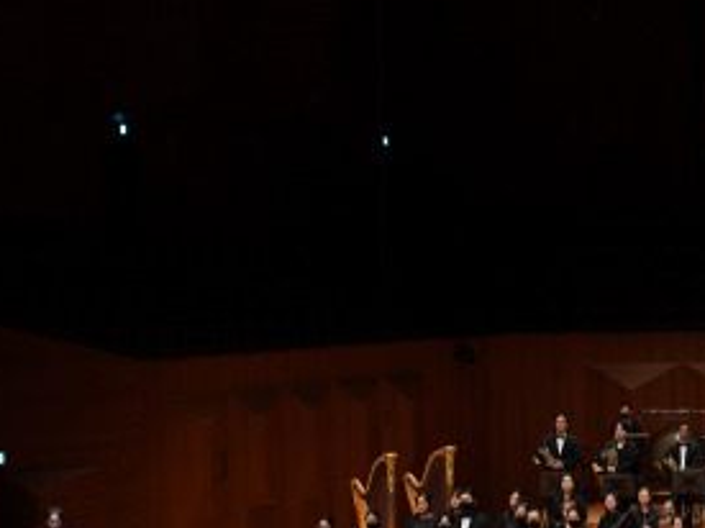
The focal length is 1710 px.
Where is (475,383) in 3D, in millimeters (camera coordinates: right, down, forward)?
(1583, 1535, 21902)

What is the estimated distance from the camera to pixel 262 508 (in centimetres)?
1850

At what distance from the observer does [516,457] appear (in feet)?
72.1

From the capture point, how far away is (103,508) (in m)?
17.0

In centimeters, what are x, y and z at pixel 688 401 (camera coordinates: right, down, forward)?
(430, 175, 2164)

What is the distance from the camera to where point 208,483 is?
17.9 meters

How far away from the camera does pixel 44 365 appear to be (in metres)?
16.7

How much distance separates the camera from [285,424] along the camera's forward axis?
1879 centimetres

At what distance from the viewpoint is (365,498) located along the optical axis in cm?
1747

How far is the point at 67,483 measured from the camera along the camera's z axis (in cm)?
1676

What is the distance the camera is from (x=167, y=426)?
17.5 meters

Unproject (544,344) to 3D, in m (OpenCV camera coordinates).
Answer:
(2.49, 1.04, 22.01)
